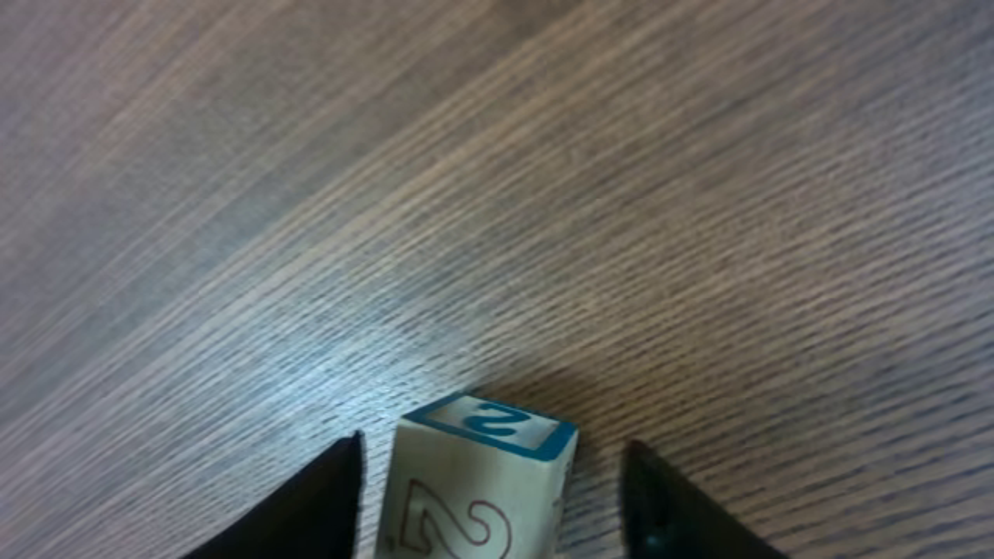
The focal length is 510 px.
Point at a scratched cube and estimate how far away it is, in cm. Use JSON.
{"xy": [482, 460], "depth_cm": 8.6}
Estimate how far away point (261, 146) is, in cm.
14.2
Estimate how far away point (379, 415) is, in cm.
12.7
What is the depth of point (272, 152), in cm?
14.1
